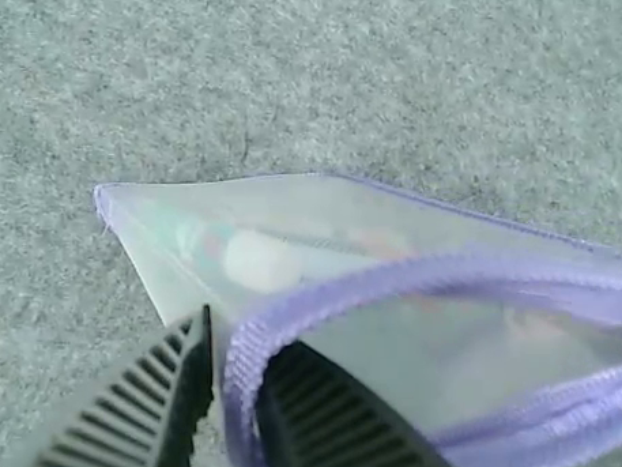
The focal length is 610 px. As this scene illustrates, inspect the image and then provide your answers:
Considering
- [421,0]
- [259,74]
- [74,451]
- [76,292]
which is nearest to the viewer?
[74,451]

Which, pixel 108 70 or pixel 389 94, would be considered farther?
pixel 389 94

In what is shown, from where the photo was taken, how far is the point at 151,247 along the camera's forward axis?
276 millimetres

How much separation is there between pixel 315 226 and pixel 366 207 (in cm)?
3.5

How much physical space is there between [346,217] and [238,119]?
3.00 inches

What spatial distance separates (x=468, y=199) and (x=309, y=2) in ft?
0.461

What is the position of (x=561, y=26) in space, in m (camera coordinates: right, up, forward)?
(0.154, 0.128, 0.391)

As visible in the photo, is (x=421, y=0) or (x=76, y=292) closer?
(x=76, y=292)

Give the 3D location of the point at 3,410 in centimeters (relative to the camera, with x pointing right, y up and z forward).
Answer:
(-13.2, -7.6, 25.7)

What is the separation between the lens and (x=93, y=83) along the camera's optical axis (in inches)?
11.61

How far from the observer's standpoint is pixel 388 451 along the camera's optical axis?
9.1 cm

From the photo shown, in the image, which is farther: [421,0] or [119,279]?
[421,0]

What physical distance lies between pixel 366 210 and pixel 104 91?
0.143 meters

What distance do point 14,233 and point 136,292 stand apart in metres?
0.061

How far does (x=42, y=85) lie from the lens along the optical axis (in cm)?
28.7

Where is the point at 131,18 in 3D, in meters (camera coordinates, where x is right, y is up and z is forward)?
(-0.092, 0.110, 0.307)

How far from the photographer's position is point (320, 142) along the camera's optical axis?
1.073ft

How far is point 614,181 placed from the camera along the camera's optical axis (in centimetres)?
38.0

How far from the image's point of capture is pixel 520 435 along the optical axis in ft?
0.405

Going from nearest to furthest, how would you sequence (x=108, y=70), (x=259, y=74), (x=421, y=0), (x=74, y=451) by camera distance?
(x=74, y=451)
(x=108, y=70)
(x=259, y=74)
(x=421, y=0)

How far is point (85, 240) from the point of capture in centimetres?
28.0

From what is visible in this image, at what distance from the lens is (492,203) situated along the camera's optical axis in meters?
0.352

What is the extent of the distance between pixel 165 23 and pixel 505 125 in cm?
20.0
